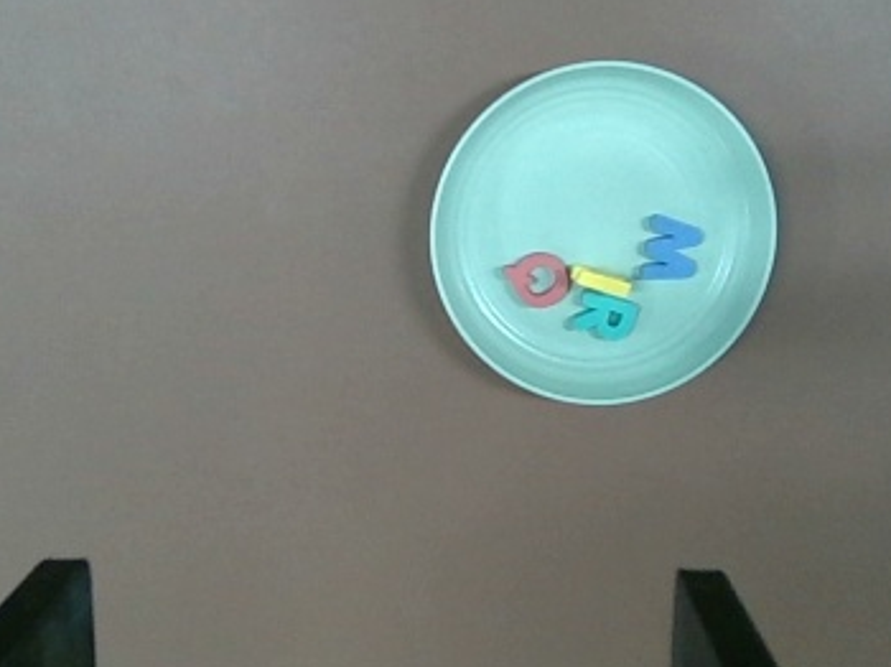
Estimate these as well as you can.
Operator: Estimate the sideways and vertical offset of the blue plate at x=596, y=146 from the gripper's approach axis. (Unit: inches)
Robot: It's 3.8 inches to the right and 3.3 inches up in the gripper's frame.
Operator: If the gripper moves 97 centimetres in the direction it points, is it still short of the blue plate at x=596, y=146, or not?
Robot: no
